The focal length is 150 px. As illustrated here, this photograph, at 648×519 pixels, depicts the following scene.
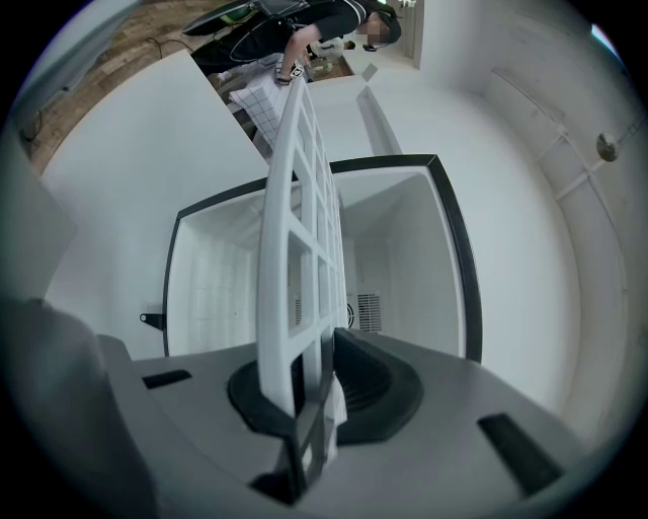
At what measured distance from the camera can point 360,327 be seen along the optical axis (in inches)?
12.50

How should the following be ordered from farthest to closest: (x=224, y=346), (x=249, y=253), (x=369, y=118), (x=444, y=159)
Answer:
(x=369, y=118), (x=444, y=159), (x=249, y=253), (x=224, y=346)

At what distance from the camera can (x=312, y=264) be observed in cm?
8.4

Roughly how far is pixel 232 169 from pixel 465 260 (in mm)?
644

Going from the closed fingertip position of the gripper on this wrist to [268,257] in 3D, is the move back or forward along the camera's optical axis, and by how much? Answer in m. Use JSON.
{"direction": "back", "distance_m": 0.058}

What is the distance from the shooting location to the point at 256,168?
0.583 metres

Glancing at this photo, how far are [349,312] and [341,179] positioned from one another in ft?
0.888

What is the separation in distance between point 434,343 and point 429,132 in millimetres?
1634

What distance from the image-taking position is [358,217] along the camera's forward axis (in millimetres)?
257

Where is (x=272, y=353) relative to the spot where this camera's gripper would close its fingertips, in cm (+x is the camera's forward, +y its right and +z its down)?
(-6.6, -0.9, -2.4)

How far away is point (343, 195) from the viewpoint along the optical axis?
0.200 m

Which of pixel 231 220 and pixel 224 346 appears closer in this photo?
pixel 231 220

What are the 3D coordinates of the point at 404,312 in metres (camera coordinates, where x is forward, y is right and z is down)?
(0.253, 0.143, 0.103)

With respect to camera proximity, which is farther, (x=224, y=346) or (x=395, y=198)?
(x=224, y=346)

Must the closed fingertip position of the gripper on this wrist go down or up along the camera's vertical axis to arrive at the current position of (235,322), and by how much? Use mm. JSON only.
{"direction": "down", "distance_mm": 122}

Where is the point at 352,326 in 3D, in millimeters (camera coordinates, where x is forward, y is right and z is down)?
(319, 59, 156)

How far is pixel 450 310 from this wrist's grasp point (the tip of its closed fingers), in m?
0.129

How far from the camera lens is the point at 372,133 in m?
1.187

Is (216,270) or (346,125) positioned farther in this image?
(346,125)

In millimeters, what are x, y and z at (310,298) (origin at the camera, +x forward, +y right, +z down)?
(80, -9, 22)

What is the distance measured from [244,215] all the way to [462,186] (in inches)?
49.77

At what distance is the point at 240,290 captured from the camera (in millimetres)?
384

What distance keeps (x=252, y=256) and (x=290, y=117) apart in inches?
16.26

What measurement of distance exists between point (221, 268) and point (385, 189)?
38.0 centimetres

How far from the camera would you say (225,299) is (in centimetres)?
32.9

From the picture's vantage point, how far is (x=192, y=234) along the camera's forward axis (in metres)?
0.252

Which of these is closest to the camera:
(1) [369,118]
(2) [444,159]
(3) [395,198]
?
(3) [395,198]
